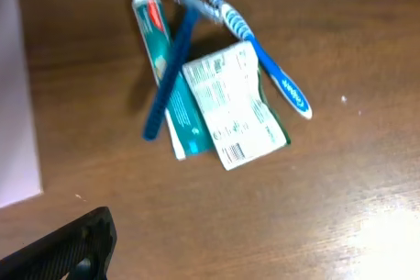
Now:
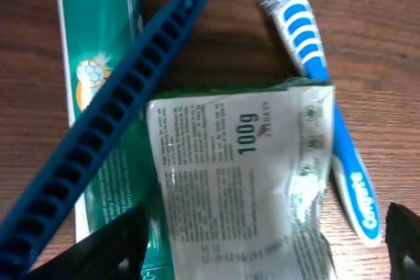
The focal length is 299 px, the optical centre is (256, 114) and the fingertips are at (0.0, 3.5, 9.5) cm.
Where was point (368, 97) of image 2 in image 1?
[287, 45]
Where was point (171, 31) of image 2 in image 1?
[184, 42]
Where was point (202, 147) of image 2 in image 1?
[204, 76]
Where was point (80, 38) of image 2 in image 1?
[154, 53]
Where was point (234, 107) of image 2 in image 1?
[211, 59]
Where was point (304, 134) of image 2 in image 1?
[240, 62]
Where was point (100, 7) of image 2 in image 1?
[158, 42]
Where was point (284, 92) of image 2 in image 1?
[228, 48]
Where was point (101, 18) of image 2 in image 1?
[159, 45]
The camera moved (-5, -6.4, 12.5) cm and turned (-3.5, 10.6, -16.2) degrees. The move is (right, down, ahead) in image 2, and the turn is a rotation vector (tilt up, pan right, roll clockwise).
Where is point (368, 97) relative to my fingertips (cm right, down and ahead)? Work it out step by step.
Match in image 1: (287, 45)
Lens distortion: small
Without the rotation = (287, 45) rotated by (3.5, -10.6, 16.2) degrees = (253, 30)
Disparity in x = 253 − 368 = -115 px
Pixels from centre = 253 − 256 = -3 px
Depth = (focal length × move right − pixels from centre × move ahead) / disparity = (299 × (-5) − (-3) × 12.5) / (-115) = (-1495 − (-37.5)) / (-115) = -1457.5 / (-115) = 12.7 cm
Right of the camera = (x − centre x) × depth / focal length = (368 − 256) × 12.7 / 299 = 4.8 cm
Down from the camera = (y − centre y) × depth / focal length = (97 − 114) × 12.7 / 299 = -0.7 cm
Offset = (right, down, depth) − fingertips = (4.8, -0.7, 12.7) − (0.0, 3.5, 9.5) = (4.8, -4.2, 3.2) cm
Is that point where the fingertips would close? no
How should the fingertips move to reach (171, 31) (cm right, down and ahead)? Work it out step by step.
Match in image 1: (184, 42)
Lens distortion: small
Without the rotation = (184, 42) rotated by (3.5, -10.6, 16.2) degrees = (149, -9)
Disparity in y = -9 − 31 = -40 px
Pixels from centre = -9 − 114 = -123 px
Depth = (focal length × move down − pixels from centre × move ahead) / disparity = (299 × (-6.4) − (-123) × 12.5) / (-40) = (-1913.6 − (-1537.5)) / (-40) = -376.1 / (-40) = 9.4 cm
Right of the camera = (x − centre x) × depth / focal length = (171 − 256) × 9.4 / 299 = -2.7 cm
Down from the camera = (y − centre y) × depth / focal length = (31 − 114) × 9.4 / 299 = -2.6 cm
Offset = (right, down, depth) − fingertips = (-2.7, -2.6, 9.4) − (0.0, 3.5, 9.5) = (-2.7, -6.1, -0.1) cm
Is that point where the fingertips would close? no
